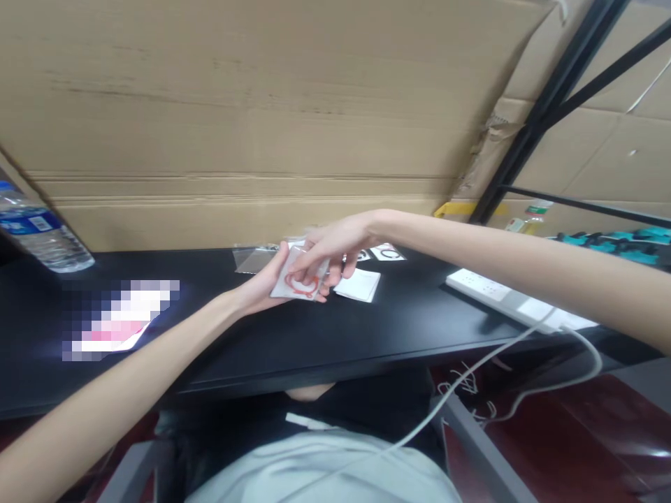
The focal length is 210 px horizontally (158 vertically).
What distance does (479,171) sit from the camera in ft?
1.684

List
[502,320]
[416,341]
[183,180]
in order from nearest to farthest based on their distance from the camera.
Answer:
[416,341]
[502,320]
[183,180]

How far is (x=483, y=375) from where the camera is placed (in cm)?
93.3

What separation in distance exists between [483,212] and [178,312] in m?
0.772

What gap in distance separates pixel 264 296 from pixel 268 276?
1.76 inches

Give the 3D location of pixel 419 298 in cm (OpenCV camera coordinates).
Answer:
(16.2, 12.0, 42.2)

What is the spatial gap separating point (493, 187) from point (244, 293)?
0.661m

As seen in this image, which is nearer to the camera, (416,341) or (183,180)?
(416,341)

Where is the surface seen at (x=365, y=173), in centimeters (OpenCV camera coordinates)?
(7.5, -25.5, 52.0)

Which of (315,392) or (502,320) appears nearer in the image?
(502,320)

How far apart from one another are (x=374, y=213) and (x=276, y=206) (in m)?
0.383

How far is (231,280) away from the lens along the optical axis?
0.438m

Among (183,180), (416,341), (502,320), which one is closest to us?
(416,341)

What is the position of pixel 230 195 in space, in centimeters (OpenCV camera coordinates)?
(-24.8, -17.5, 50.3)

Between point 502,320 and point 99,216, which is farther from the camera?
point 99,216

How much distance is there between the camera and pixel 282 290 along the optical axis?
322 millimetres

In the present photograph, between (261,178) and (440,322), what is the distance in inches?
20.98

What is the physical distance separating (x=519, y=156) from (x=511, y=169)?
3.7 cm

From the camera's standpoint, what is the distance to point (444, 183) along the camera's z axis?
0.567m

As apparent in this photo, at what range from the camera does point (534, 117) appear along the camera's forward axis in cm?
43.9

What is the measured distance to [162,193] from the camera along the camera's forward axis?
47.1cm

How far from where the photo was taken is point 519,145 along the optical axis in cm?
48.2

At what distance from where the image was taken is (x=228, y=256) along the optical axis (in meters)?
0.515
